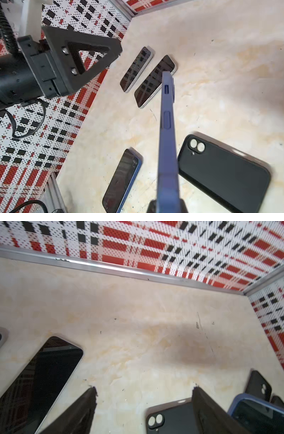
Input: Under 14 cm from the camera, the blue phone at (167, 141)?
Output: yep
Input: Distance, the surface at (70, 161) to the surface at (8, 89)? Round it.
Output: approximately 52 cm
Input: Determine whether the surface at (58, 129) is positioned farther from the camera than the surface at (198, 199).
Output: yep
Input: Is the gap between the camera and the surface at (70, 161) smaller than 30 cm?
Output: nope
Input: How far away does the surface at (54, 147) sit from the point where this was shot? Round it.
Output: approximately 75 cm
